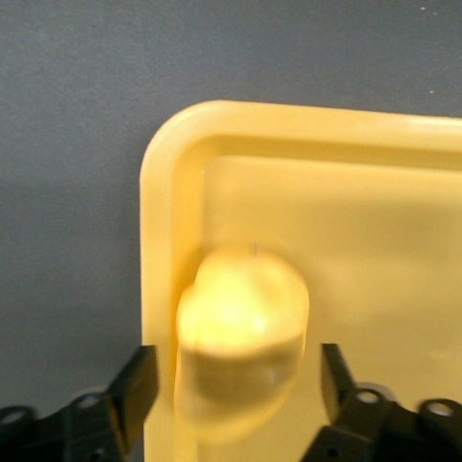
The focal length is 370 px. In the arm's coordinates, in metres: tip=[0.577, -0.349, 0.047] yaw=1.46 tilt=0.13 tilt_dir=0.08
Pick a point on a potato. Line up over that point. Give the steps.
Potato: pixel (242, 332)
Spot straight below the gripper: (239, 375)
Offset right in the picture ~ 0.002 m
Offset up in the picture ~ 0.021 m
Picture right, in the arm's axes = (cos(yaw), sin(yaw)) = (cos(1.46), sin(1.46)) = (0.111, 0.994)
Picture up, in the arm's axes = (-sin(yaw), cos(yaw)) = (-0.994, 0.111)
Move = offset right * picture right + offset up * picture up = 0.002 * (0.111, 0.994) + 0.021 * (-0.994, 0.111) = (-0.021, 0.004) m
Goal = tip + move = (0.577, -0.349) + (-0.021, 0.004) = (0.556, -0.345) m
Distance to move = sqrt((-0.021)**2 + 0.004**2) = 0.021 m
Lined up before moving (within 0.02 m)? 0.021 >= 0.02, so no
